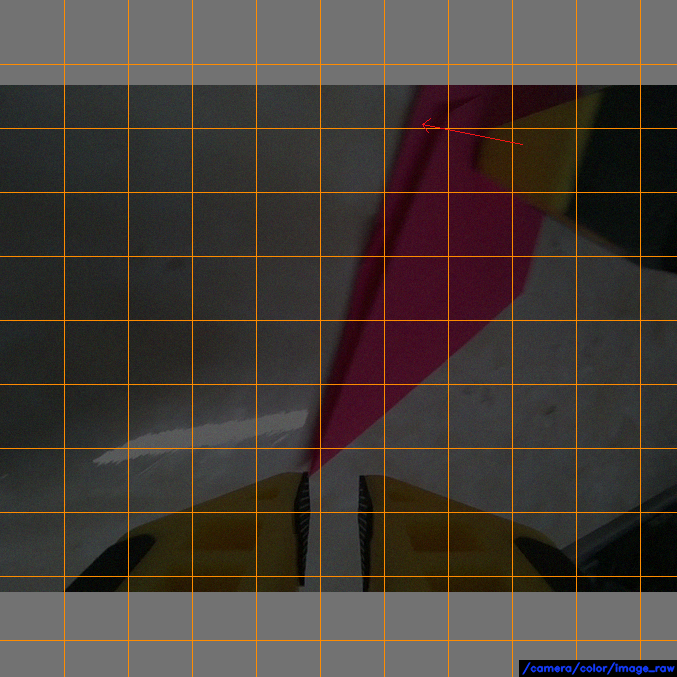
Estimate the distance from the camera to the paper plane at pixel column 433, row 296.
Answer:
163 mm.
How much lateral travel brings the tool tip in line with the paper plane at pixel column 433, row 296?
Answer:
Right 39 mm.
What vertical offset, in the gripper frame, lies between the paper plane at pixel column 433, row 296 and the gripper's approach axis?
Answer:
Up 16 mm.
